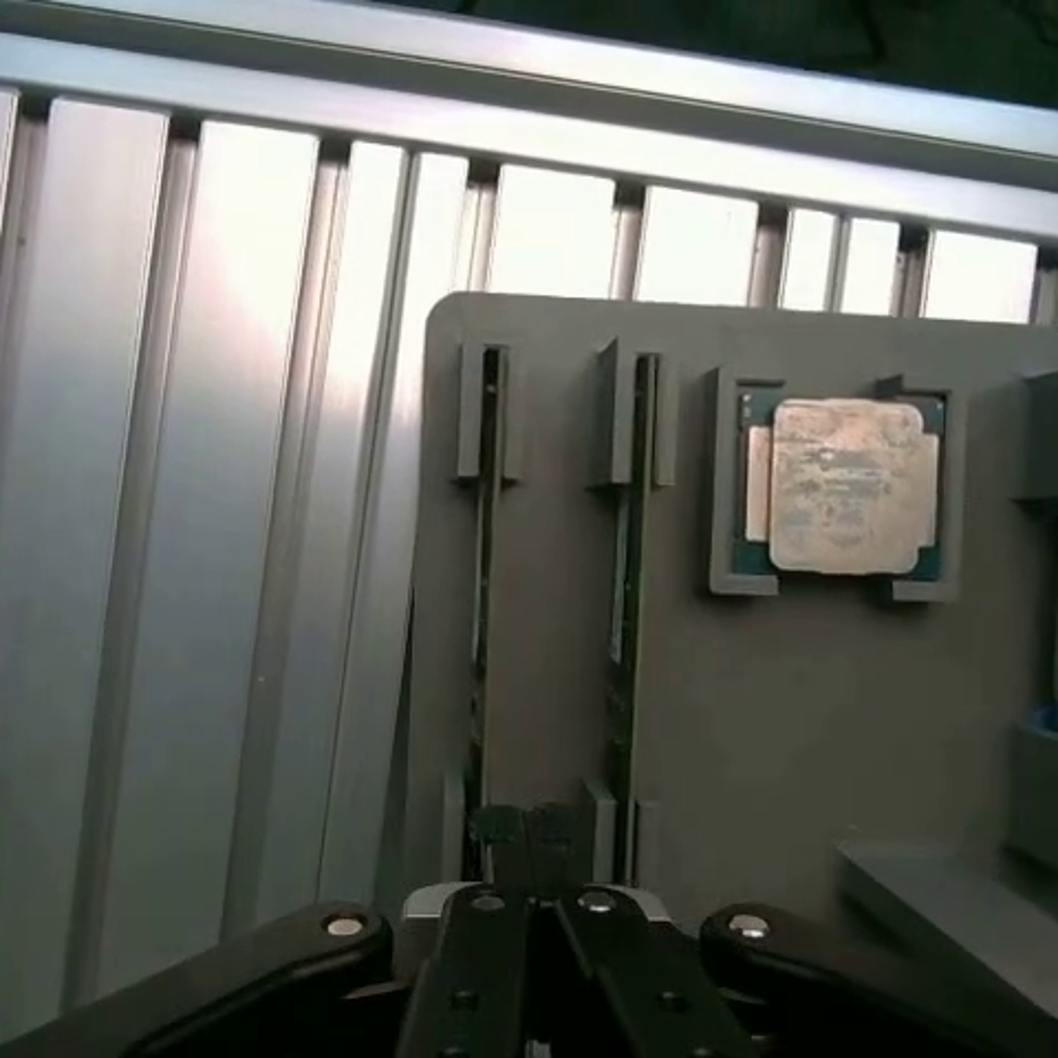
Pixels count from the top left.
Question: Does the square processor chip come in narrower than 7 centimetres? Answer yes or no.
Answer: yes

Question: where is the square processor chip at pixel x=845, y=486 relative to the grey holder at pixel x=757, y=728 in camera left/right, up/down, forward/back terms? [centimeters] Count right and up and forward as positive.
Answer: [+1.8, +6.3, -1.2]

